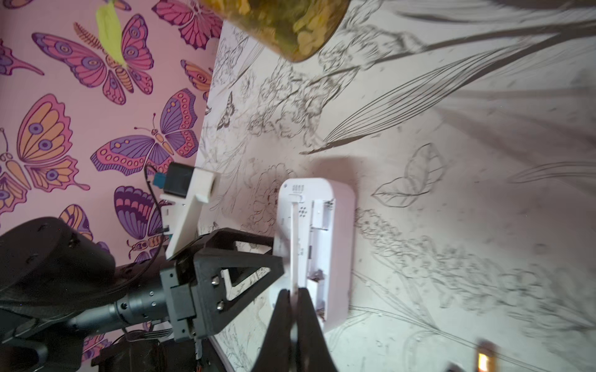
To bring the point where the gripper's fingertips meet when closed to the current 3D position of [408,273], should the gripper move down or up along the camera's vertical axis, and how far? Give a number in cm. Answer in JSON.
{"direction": "down", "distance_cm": 2.3}

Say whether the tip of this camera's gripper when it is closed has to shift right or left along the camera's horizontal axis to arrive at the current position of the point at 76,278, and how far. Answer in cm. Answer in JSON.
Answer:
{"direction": "left", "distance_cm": 16.8}

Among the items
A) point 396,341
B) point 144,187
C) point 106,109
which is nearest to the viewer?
point 396,341

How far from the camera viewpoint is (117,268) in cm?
20.9

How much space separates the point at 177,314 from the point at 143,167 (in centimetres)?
52.1

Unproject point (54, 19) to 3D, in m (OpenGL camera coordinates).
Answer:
(-0.487, 0.310, -0.427)

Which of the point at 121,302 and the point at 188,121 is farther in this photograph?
the point at 188,121

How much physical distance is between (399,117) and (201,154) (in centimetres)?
48.4

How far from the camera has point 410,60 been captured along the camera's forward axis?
20.3 centimetres

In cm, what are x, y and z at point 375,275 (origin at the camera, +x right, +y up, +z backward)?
(7.8, -8.3, -19.9)

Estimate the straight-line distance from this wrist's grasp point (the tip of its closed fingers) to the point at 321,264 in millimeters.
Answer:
99

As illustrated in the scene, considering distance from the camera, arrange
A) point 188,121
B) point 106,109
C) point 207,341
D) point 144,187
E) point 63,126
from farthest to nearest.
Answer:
point 188,121
point 144,187
point 106,109
point 63,126
point 207,341

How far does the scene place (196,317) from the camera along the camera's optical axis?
0.585ft

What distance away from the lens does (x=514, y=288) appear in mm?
136

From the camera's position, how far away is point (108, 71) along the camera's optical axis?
0.493 metres

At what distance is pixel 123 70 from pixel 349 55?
55.6cm

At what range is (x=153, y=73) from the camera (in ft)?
1.809

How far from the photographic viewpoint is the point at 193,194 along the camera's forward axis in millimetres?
205

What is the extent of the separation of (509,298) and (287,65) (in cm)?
35.5

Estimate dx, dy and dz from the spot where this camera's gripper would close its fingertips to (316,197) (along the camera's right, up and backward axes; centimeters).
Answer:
(2.2, 3.7, -10.7)

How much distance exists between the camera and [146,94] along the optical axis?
1.800 feet

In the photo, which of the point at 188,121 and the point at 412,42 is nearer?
the point at 412,42

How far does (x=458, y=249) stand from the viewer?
0.159 m

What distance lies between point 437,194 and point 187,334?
9.14 inches

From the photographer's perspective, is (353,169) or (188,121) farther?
(188,121)

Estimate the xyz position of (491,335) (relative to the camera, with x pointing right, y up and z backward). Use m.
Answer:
(0.134, -0.097, -0.141)

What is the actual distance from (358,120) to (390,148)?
0.162ft
